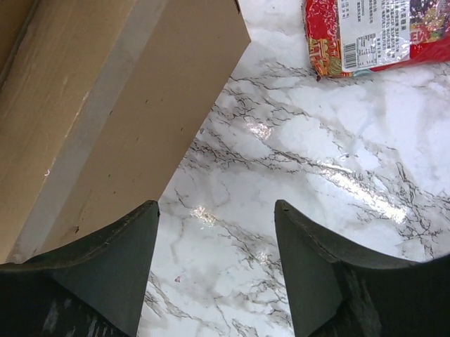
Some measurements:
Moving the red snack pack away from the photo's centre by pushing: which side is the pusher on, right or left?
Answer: left
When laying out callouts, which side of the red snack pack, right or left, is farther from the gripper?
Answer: right
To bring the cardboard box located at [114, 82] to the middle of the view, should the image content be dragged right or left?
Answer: right
